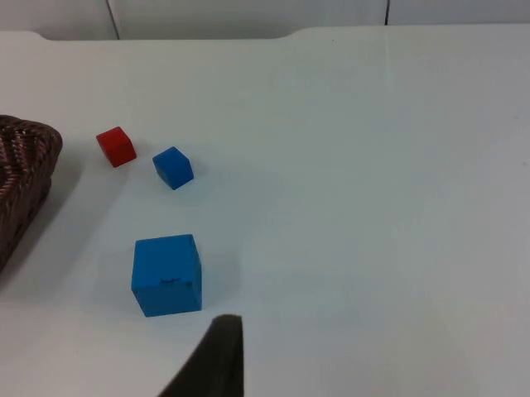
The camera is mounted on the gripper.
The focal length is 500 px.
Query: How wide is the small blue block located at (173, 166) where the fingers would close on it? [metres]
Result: 0.035 m.
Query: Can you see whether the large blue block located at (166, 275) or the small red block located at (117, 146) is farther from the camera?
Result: The small red block.
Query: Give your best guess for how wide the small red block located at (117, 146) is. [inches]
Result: 1.3 in.
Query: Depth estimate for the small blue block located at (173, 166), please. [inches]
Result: 20.7 in.
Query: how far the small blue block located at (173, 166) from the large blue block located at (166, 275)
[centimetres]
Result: 15.1 cm.
